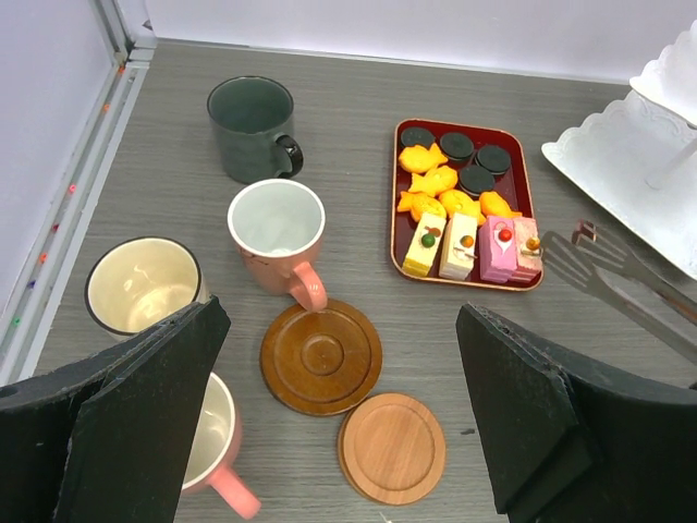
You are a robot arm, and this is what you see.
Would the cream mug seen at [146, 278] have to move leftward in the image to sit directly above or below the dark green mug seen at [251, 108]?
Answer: no
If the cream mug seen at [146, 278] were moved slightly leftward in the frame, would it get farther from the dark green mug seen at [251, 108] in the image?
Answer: yes
